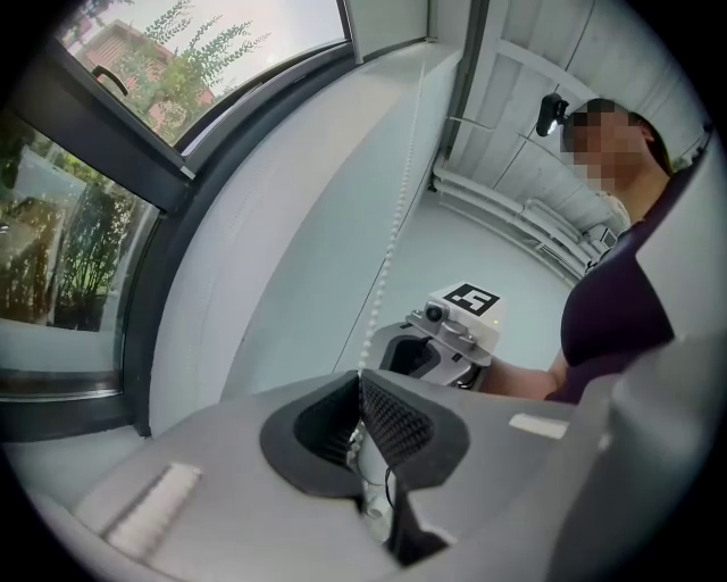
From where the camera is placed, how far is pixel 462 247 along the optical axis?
171.9 centimetres

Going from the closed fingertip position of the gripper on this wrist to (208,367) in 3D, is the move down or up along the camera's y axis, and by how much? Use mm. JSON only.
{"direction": "down", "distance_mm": 64}

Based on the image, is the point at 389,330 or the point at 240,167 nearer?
the point at 389,330

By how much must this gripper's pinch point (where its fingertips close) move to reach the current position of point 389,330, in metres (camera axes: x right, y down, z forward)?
(0.024, -0.009, 0.069)

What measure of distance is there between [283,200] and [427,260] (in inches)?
68.52

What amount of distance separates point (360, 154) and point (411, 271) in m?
1.592

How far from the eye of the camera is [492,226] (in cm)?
166.2

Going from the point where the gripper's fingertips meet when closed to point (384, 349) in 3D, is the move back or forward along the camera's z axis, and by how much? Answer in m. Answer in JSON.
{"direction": "forward", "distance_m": 0.041}

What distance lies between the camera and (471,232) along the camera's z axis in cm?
173.9

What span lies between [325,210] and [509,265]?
2.293m

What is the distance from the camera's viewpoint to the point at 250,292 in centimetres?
19.7

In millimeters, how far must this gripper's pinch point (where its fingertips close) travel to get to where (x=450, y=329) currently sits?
100

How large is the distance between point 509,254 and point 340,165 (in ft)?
7.664

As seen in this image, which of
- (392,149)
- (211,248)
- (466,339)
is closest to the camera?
(466,339)

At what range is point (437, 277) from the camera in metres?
1.691

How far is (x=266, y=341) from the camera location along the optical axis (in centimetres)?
23.6

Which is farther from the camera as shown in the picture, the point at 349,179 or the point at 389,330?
the point at 349,179

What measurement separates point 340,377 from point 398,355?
81 mm

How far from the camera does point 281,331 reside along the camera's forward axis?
0.265m

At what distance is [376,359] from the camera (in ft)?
0.461

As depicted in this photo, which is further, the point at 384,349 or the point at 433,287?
the point at 433,287

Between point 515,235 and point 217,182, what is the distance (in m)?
2.608

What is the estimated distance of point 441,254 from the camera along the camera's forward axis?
5.680 ft

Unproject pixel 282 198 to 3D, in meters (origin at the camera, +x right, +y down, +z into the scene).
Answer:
(-0.109, -0.128, 0.216)

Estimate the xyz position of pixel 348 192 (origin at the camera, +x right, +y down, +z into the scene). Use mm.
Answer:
(-17, -157, 260)

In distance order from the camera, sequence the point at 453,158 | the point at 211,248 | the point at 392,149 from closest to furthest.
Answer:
the point at 211,248, the point at 392,149, the point at 453,158

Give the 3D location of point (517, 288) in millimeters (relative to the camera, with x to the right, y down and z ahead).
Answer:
(1834, -3, 1567)
